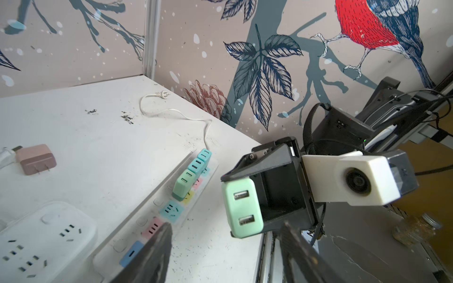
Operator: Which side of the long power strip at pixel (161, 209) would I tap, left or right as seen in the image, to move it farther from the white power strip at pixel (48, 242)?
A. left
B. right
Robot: A
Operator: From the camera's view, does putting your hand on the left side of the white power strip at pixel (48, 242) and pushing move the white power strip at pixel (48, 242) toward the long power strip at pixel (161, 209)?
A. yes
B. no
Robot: A
